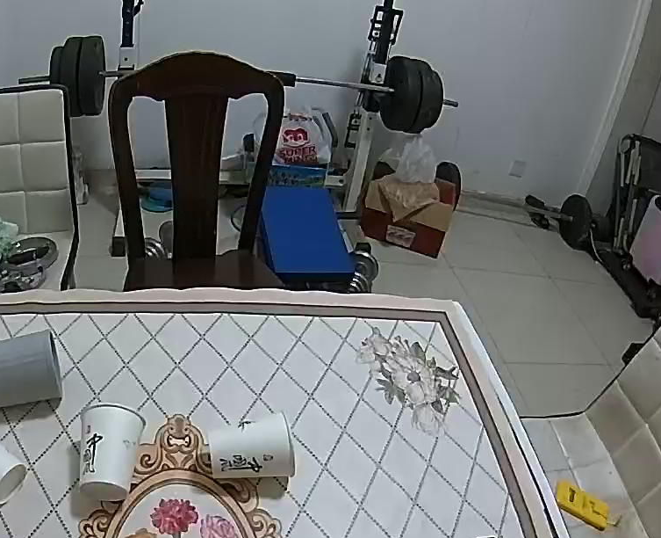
[request] what's the real distance pixel 565,421 to pixel 636,59
[reply] A straight line from pixel 565,421 to pixel 636,59 would be 235 cm long.
[request] Quick one: depth of pixel 636,59?
[reply] The camera is separated from pixel 636,59 by 250 cm.
[request] What's the spatial distance between pixel 449,452 and pixel 29,425?
[reply] In the real scene, pixel 449,452 and pixel 29,425 are separated by 52 cm, point to point.
